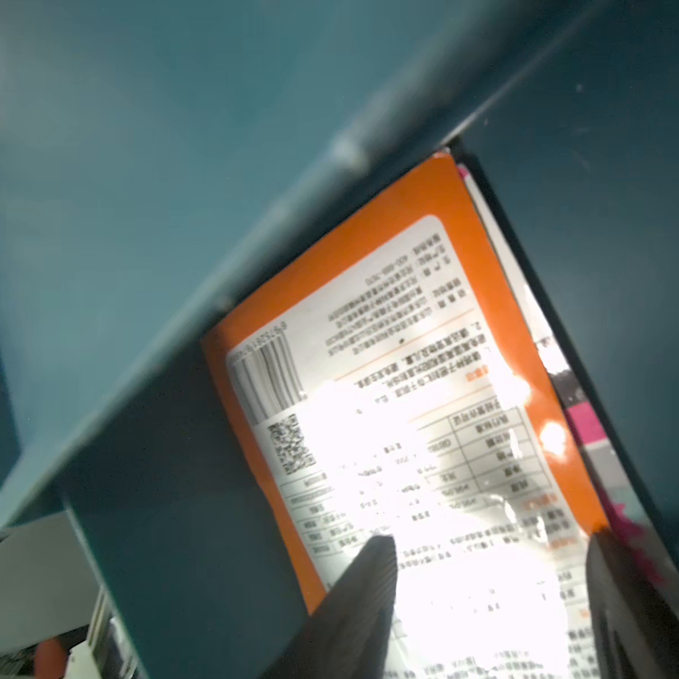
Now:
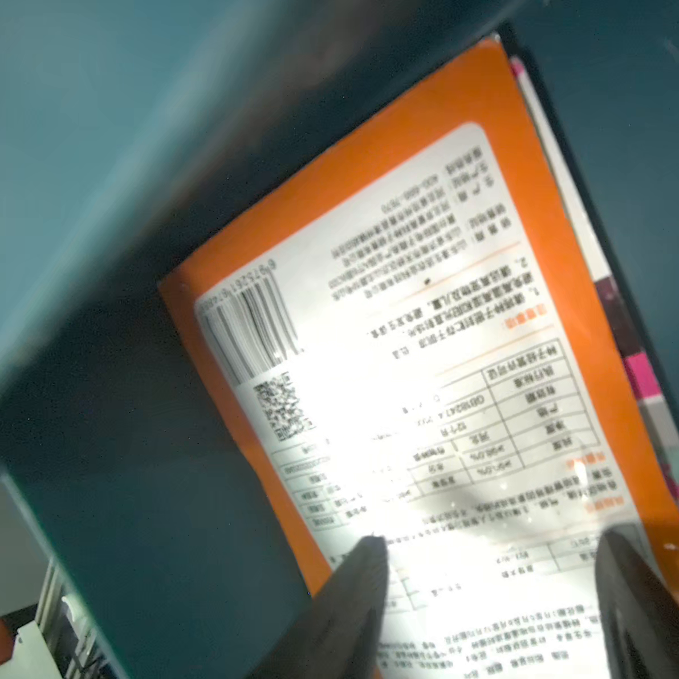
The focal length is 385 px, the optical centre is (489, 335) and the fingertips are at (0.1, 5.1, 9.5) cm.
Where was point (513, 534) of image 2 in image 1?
[482, 568]
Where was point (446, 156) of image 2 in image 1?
[413, 241]
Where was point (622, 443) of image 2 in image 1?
[570, 487]
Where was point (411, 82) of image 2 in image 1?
[384, 185]
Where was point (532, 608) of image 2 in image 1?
[499, 645]
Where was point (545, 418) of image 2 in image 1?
[503, 462]
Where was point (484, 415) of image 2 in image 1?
[451, 456]
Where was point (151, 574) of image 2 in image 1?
[178, 591]
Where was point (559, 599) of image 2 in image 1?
[522, 639]
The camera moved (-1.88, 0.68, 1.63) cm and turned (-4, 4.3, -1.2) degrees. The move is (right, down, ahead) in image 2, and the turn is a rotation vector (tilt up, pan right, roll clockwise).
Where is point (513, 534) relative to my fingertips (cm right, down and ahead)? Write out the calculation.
Same point in image 1: (482, 568)
Lens distortion: small
Without the rotation = (482, 568) rotated by (4, -4.3, 1.2) degrees = (449, 533)
Parallax in x = 449 - 513 = -64 px
Pixels from centre = 449 - 489 = -40 px
Depth = (focal length * move right - pixels from centre * move ahead) / parallax = (385 * (-1.88) - (-40) * 1.63) / (-64) = (-723.8 - (-65.2)) / (-64) = -658.6 / (-64) = 10.3 cm
Right of the camera: about 0.6 cm
Down from the camera: about 5.0 cm
From the fingertips = (right, down, depth) - fingertips = (0.6, 5.0, 10.3) - (0.1, 5.1, 9.5) = (0.5, -0.1, 0.8) cm
Between the fingers? maybe
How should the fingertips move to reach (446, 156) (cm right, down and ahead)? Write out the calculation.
Same point in image 1: (413, 241)
Lens distortion: small
Without the rotation = (413, 241) rotated by (4, -4.3, 1.2) degrees = (383, 208)
Parallax in x = 383 - 446 = -63 px
Pixels from centre = 383 - 489 = -106 px
Depth = (focal length * move right - pixels from centre * move ahead) / parallax = (385 * (-1.88) - (-106) * 1.63) / (-63) = (-723.8 - (-172.78)) / (-63) = -551.02 / (-63) = 8.7 cm
Right of the camera: about -1.0 cm
Down from the camera: about -3.8 cm
From the fingertips = (right, down, depth) - fingertips = (-1.0, -3.8, 8.7) - (0.1, 5.1, 9.5) = (-1.1, -8.9, -0.8) cm
Between the fingers? no
